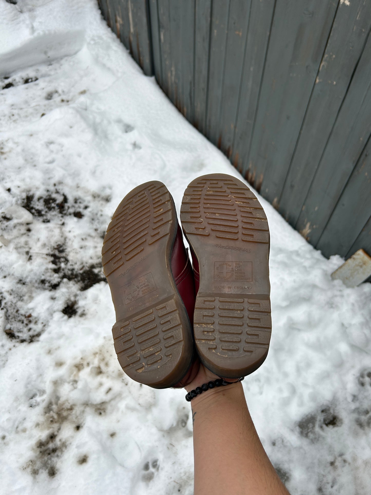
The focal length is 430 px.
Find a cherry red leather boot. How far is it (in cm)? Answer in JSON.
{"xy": [151, 289], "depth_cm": 50.9}
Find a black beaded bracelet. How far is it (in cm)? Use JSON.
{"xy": [208, 386], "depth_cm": 50.1}
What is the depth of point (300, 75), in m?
0.598
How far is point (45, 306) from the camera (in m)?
0.682
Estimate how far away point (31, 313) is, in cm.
67.4
